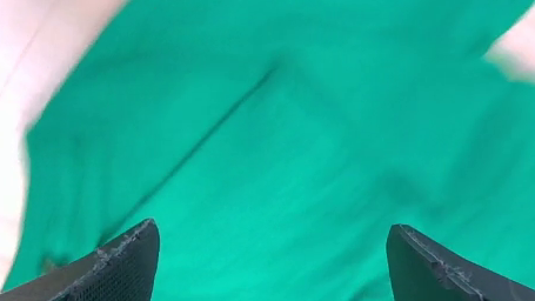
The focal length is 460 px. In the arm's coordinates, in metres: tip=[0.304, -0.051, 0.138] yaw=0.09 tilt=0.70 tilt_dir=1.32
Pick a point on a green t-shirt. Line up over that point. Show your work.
Green t-shirt: at (292, 97)
Spot straight below the gripper: (218, 163)
Gap right in the picture ≈ 0.045 m
Gap up in the picture ≈ 0.038 m
Picture right, in the arm's axes = (cos(yaw), sin(yaw)) = (cos(0.09), sin(0.09)) = (0.996, 0.090)
Picture up, in the arm's axes = (-sin(yaw), cos(yaw)) = (-0.090, 0.996)
Move = gap right × picture right + gap up × picture up = 0.045 × (0.996, 0.090) + 0.038 × (-0.090, 0.996) = (0.041, 0.042) m
Goal = tip + move = (0.304, -0.051) + (0.041, 0.042) = (0.345, -0.009) m
Distance to move = √(0.041² + 0.042²) = 0.059 m
Lined up before moving (within 0.02 m)? 0.059 ≥ 0.02, so no
